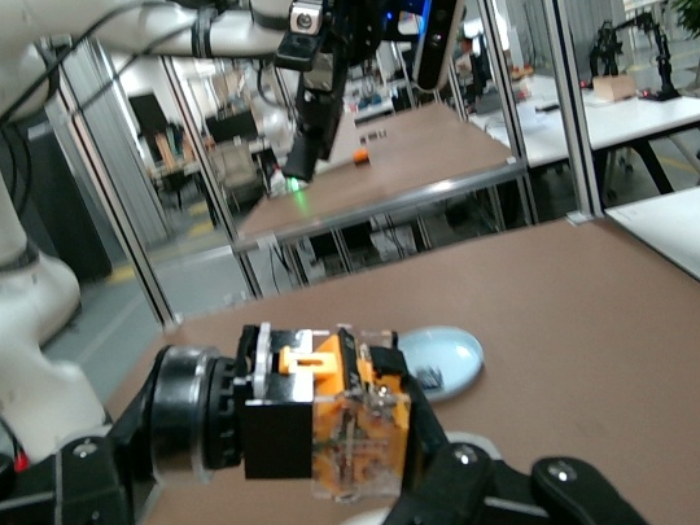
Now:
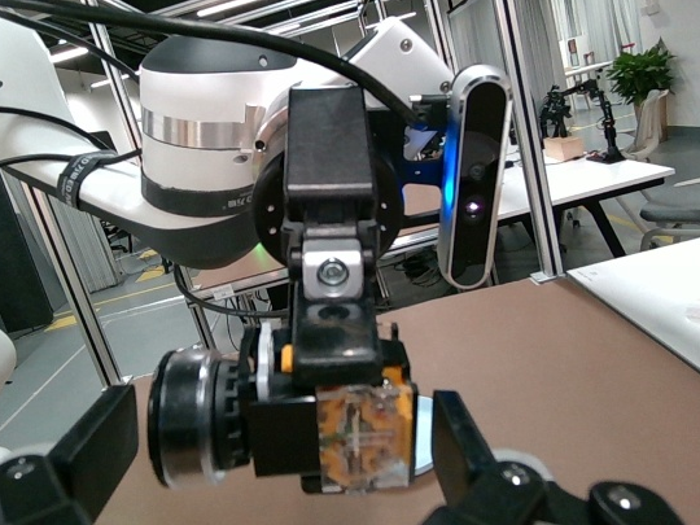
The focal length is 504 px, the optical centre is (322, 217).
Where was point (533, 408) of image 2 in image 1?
[560, 340]
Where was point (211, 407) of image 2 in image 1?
moved
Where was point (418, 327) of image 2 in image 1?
[452, 268]
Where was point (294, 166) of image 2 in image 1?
moved
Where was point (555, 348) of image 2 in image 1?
[587, 284]
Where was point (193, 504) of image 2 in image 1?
hidden
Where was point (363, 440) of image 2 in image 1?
moved
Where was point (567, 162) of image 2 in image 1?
[617, 103]
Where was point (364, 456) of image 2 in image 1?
moved
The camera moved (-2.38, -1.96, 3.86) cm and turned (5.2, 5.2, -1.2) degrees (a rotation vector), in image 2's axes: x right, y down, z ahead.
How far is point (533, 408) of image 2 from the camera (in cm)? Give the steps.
Same point in image 1: (560, 340)
Lens distortion: small
Without the rotation = (560, 340) rotated by (-5.2, -5.2, 1.2) degrees = (509, 389)
Disparity in x = 509 - 533 = -24 px
Pixels from centre = 509 - 322 = 187 px
Depth = (focal length * move right - pixels from centre * move ahead) / disparity = (504 * (-2.38) - 187 * 3.86) / (-24) = (-1199.52 - 721.82) / (-24) = -1921.34 / (-24) = 80.1 cm
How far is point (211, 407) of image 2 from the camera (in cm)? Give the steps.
Same point in image 1: it moved, so can't triangulate
Depth by eye: about 17.3 cm
